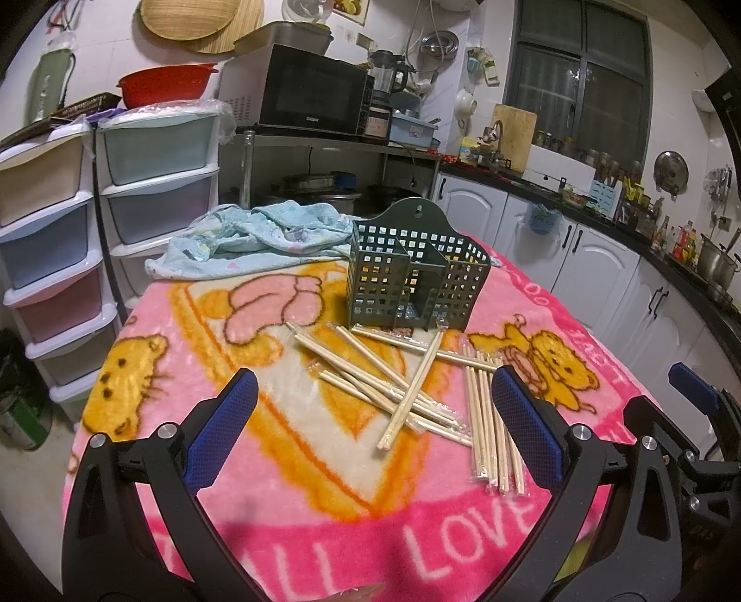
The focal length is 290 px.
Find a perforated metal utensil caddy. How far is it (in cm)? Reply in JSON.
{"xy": [387, 287], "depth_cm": 34.3}
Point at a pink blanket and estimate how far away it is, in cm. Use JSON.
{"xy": [320, 515], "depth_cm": 16.3}
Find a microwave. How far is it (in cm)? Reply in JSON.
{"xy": [279, 86], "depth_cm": 60.4}
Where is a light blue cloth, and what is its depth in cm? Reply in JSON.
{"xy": [232, 241], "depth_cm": 44.4}
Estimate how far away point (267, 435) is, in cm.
21.4
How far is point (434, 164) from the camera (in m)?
1.476
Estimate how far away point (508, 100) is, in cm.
155.8
